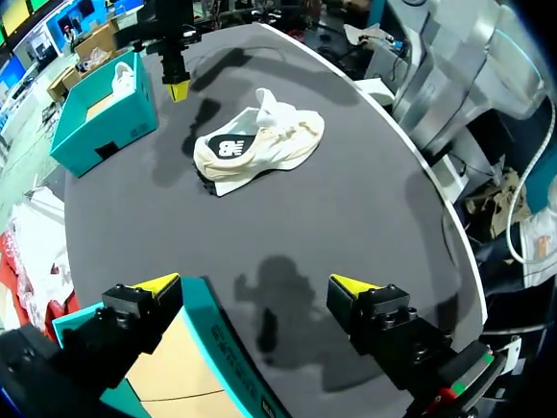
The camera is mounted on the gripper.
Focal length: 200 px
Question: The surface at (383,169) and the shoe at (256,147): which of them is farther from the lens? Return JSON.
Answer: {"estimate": "surface at (383,169)"}

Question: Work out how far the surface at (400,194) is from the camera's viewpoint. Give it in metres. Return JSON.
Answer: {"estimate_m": 0.425}

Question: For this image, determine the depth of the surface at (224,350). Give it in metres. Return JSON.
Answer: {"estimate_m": 0.224}

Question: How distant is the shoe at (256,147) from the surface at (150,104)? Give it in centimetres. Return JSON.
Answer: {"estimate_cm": 38.9}

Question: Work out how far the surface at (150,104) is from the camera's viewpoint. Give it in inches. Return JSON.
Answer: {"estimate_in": 17.0}

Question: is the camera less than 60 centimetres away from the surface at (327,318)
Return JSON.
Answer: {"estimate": true}

